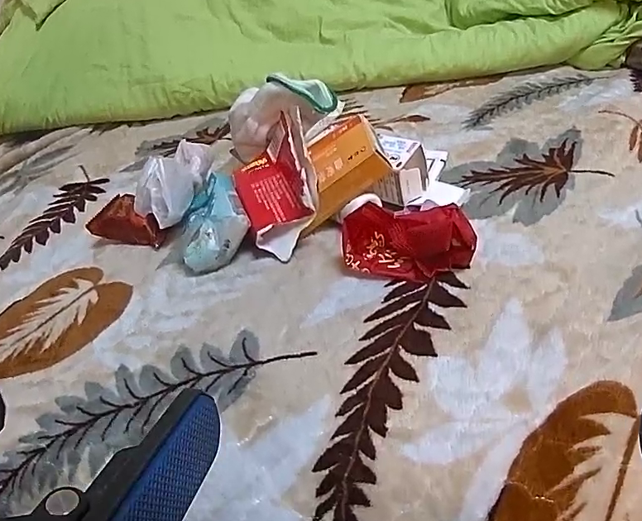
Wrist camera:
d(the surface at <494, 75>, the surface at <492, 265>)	0.40 metres
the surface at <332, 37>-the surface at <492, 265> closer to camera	the surface at <492, 265>
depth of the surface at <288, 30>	0.65 metres
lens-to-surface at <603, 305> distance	0.26 metres
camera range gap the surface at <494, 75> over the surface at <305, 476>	0.38 metres
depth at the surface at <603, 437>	0.20 metres
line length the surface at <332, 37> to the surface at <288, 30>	0.07 metres
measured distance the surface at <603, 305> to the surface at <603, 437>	0.09 metres
